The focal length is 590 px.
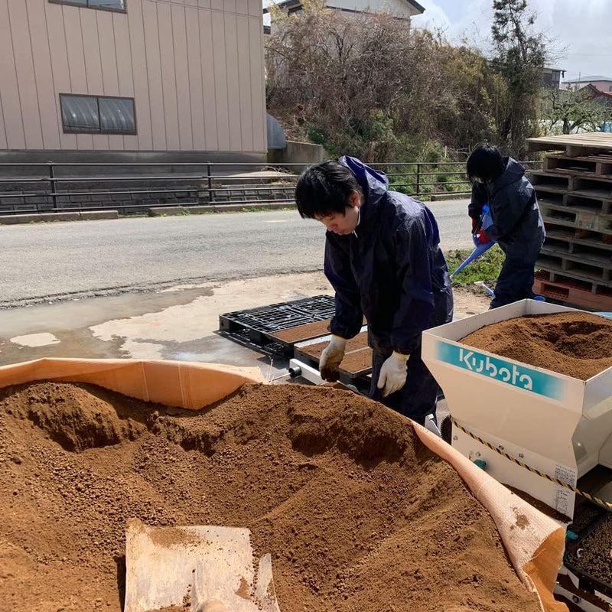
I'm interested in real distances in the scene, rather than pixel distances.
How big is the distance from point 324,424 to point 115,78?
14.3 meters

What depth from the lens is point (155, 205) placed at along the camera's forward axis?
14328 millimetres

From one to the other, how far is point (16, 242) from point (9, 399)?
25.9 ft

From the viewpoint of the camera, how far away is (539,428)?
222 centimetres

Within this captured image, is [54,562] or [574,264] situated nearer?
[54,562]

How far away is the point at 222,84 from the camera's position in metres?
16.0

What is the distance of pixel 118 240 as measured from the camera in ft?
32.2

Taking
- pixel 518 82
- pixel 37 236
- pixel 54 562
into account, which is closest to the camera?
pixel 54 562

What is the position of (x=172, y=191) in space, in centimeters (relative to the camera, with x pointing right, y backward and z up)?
(-330, -1460, 283)

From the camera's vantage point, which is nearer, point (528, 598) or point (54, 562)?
point (528, 598)

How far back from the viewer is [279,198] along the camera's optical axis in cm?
1561

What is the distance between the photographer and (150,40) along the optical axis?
1458cm

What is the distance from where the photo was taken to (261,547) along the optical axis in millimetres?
2051

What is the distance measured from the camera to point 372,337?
117 inches

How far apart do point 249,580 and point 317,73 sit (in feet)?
70.4

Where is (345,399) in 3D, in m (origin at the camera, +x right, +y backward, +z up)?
(0.16, -2.34, -0.37)

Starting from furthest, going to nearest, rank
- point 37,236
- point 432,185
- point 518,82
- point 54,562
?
point 518,82, point 432,185, point 37,236, point 54,562

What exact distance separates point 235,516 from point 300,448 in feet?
1.14

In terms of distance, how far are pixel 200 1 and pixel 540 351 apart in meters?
15.3

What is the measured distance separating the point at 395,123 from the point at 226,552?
2215cm

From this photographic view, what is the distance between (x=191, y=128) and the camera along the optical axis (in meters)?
15.8

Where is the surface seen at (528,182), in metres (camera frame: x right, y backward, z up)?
(1.59, -4.22, 0.88)
